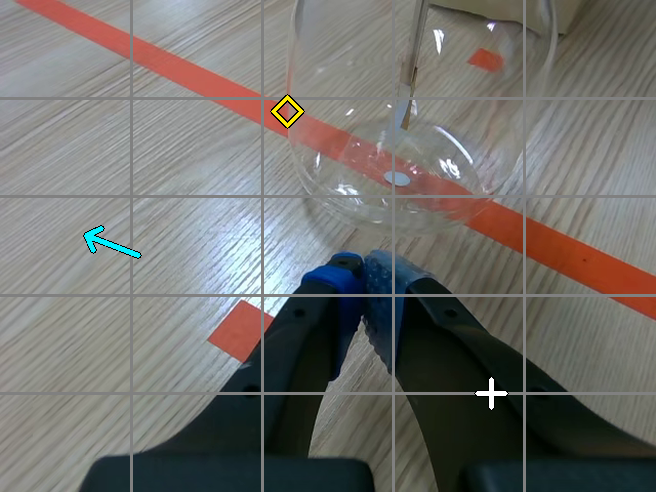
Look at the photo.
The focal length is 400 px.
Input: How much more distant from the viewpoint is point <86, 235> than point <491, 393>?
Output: 10.4cm.
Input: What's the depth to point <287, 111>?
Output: 21.1cm.
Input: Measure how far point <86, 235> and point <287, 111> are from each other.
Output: 11.3cm.
